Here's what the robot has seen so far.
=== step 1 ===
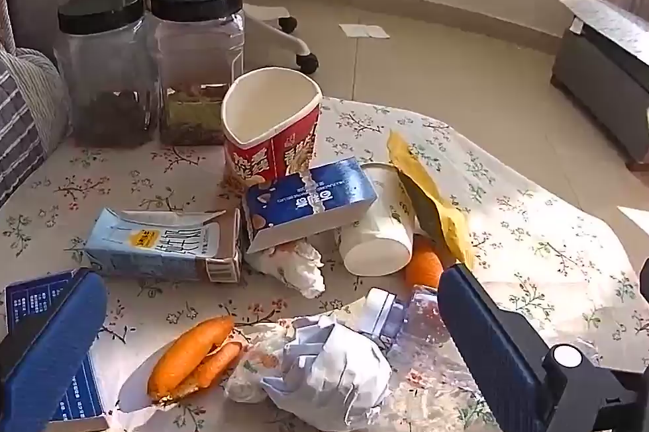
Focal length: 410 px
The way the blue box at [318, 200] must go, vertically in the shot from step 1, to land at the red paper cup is up.
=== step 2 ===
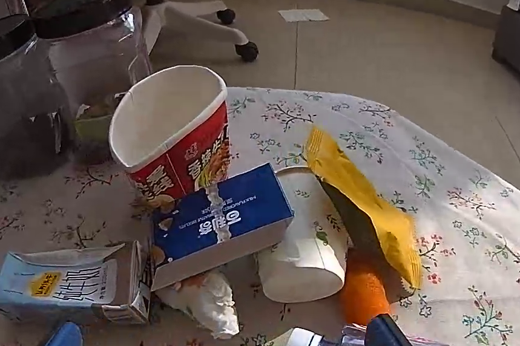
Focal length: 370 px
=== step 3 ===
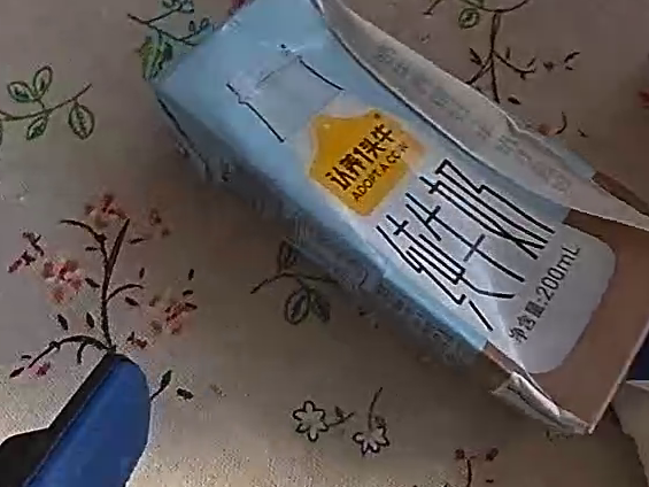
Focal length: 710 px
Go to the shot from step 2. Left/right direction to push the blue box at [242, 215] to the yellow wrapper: right.
